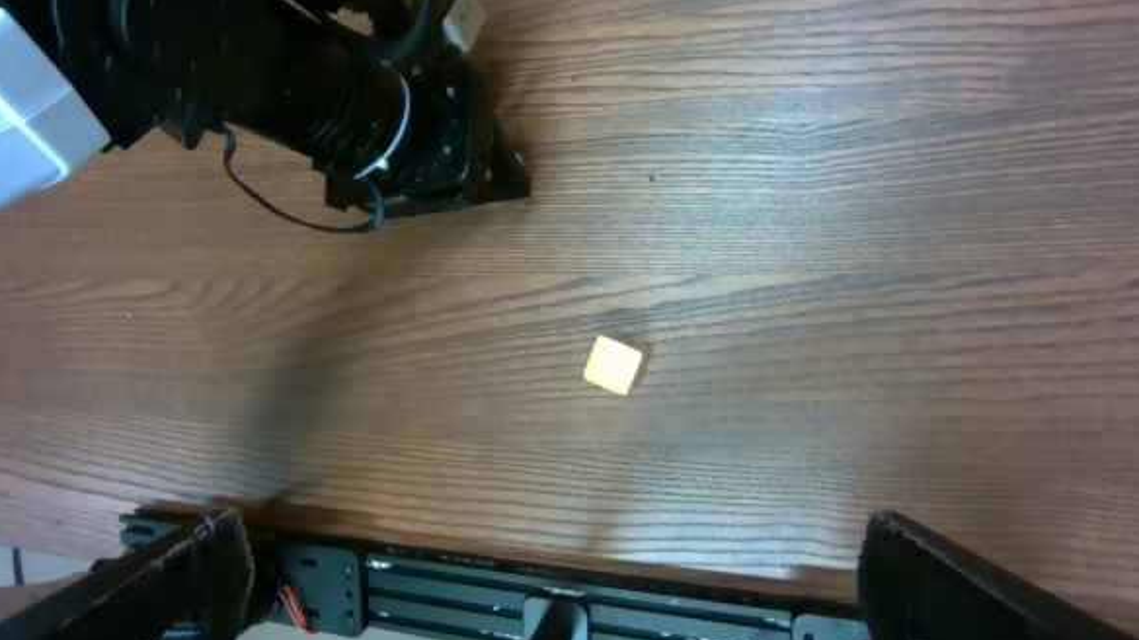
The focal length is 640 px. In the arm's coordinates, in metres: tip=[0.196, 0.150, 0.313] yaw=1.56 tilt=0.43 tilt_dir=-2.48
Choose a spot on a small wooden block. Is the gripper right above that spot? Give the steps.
Small wooden block: at (615, 363)
Where the gripper would land: (692, 318)
Error right in the image ≈ -0.045 m
Error up in the image ≈ -0.026 m
Image right, in the arm's axes = (cos(yaw), sin(yaw)) = (cos(1.56), sin(1.56)) = (0.011, 1.000)
Image up, in the arm's axes = (-sin(yaw), cos(yaw)) = (-1.000, 0.011)
Move = error right * image right + error up * image up = -0.045 * (0.011, 1.000) + (-0.026) * (-1.000, 0.011) = (0.026, -0.045) m
Goal = tip + move = (0.196, 0.150) + (0.026, -0.045) = (0.222, 0.105) m
Distance to move = sqrt(0.026^2 + (-0.045)^2) = 0.052 m
Lined up (within 0.02 m)? 0.052 >= 0.02, so no
